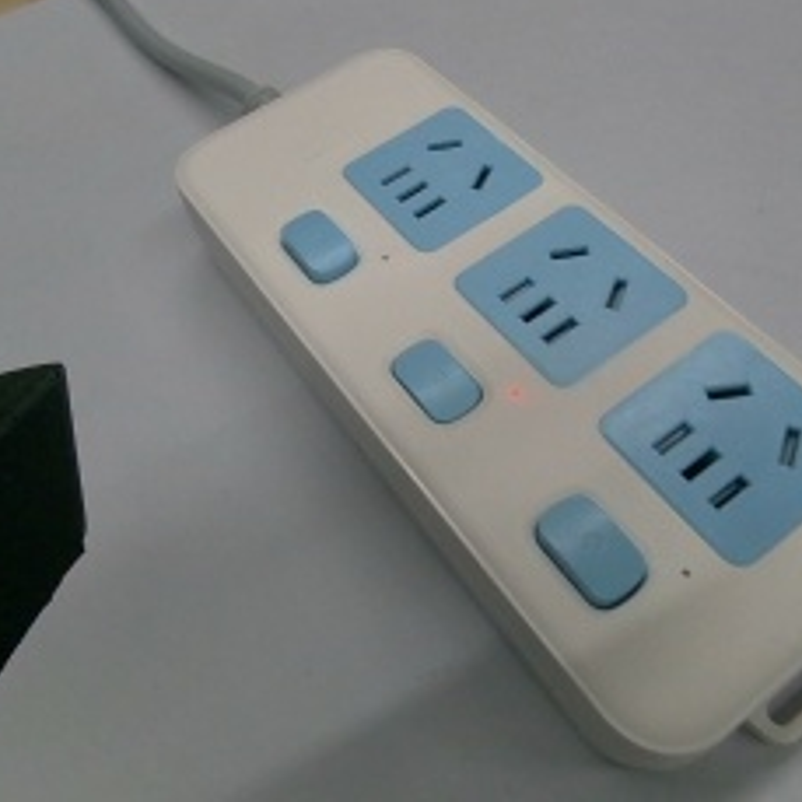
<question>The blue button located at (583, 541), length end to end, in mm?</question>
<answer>18 mm.</answer>
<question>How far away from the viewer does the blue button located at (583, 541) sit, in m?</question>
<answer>0.12 m.</answer>
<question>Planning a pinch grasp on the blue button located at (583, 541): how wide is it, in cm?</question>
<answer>1 cm.</answer>
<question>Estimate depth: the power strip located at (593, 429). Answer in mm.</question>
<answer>134 mm.</answer>
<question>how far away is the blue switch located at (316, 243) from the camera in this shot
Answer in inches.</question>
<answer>6 in.</answer>
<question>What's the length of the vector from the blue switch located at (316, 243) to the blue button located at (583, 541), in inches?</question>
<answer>3 in.</answer>
